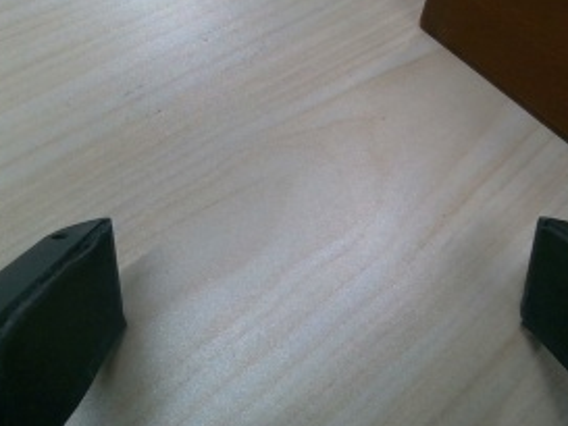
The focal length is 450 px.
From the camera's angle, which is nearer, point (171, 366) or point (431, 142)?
point (171, 366)

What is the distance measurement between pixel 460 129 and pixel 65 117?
0.391 ft

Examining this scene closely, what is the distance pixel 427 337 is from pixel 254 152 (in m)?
0.068

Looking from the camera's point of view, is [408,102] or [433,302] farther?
[408,102]

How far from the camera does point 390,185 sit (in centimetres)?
12.9

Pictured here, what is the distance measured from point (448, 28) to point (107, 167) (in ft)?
0.382

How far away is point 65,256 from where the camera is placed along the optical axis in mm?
72

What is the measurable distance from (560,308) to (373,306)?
0.042 meters

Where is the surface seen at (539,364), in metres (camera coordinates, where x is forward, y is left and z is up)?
(0.110, -0.062, -0.037)

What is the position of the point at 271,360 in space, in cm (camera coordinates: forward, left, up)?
(10.8, 0.3, -3.5)

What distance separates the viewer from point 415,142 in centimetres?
13.6

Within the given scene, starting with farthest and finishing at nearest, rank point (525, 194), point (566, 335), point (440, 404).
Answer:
point (525, 194) → point (440, 404) → point (566, 335)

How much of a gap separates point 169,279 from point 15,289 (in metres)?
0.053

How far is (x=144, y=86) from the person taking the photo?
0.139 m

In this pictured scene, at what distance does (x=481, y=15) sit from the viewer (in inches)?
5.35

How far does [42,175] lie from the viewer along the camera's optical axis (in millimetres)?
124

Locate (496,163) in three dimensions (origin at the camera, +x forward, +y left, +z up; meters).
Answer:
(0.134, -0.063, 0.015)

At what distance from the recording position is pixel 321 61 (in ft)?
0.483

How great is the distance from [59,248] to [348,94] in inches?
3.89

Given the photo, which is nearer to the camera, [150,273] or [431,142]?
[150,273]

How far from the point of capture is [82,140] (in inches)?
5.11

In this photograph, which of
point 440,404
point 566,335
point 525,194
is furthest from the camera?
point 525,194

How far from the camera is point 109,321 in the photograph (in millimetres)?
84
